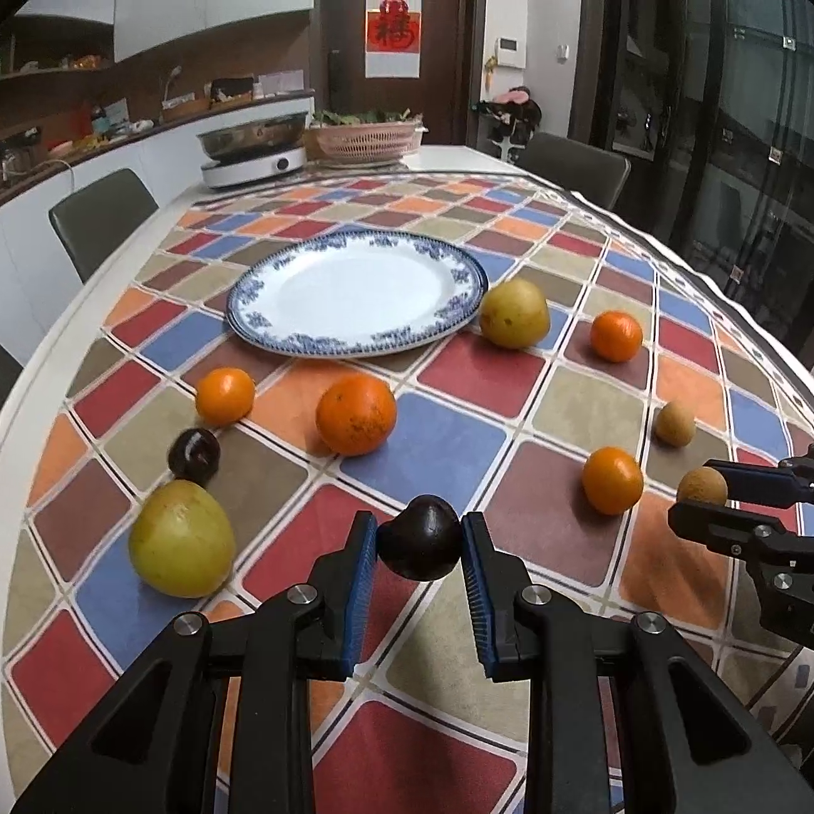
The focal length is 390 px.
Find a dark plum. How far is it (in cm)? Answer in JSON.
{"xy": [420, 537], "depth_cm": 11.1}
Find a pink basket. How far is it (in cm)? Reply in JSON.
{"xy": [364, 139], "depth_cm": 62.1}
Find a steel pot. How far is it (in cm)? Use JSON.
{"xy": [256, 136], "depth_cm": 56.6}
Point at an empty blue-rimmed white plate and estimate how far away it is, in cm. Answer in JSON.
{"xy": [273, 326], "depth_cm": 26.1}
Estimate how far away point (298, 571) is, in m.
0.15
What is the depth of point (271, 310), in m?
0.28
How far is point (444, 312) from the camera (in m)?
0.27
